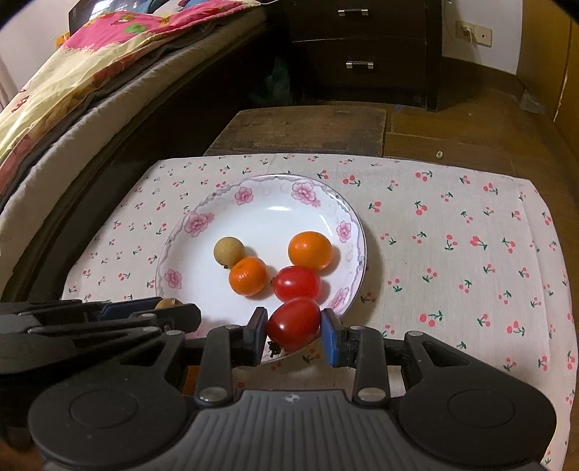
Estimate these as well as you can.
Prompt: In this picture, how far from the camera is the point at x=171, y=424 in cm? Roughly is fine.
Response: 4

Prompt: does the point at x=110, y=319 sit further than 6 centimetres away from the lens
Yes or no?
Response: Yes.

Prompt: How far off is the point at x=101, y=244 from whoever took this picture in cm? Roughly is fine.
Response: 31

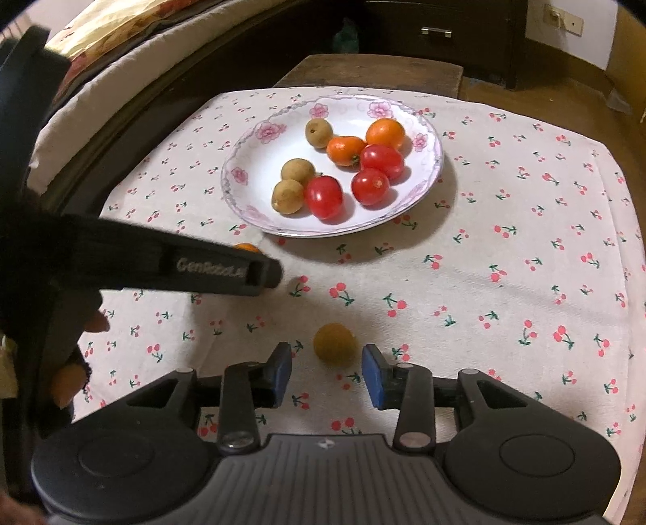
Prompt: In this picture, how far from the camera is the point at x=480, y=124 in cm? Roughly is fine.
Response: 25

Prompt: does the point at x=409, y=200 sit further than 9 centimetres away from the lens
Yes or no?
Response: Yes.

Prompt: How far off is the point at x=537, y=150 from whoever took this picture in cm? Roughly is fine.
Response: 23

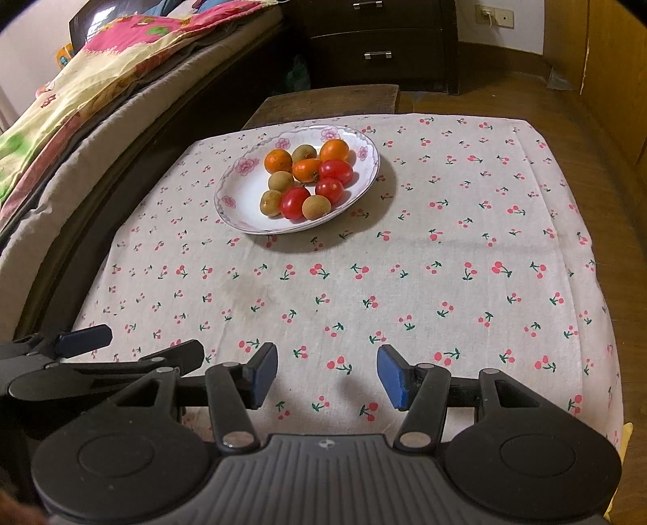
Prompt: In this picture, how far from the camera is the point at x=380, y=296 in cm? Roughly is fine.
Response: 24

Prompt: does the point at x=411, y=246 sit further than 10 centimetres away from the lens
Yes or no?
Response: Yes.

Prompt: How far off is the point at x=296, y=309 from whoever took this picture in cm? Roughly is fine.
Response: 25

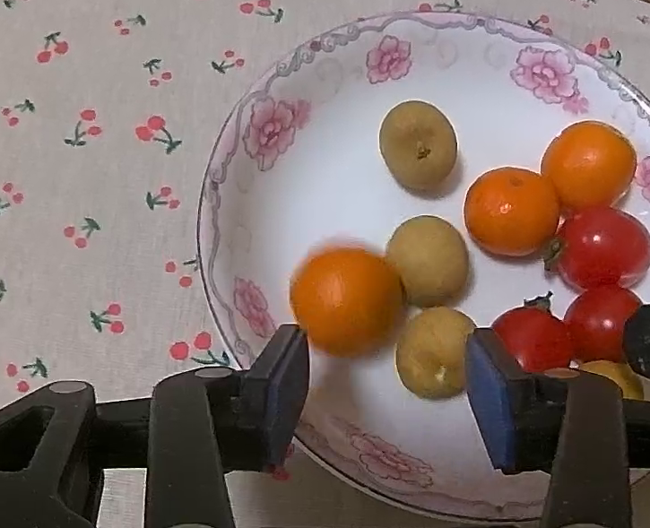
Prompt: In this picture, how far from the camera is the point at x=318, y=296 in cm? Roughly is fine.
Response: 19

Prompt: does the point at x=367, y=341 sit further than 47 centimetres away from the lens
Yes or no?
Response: No.

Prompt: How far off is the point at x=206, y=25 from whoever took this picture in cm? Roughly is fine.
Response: 27

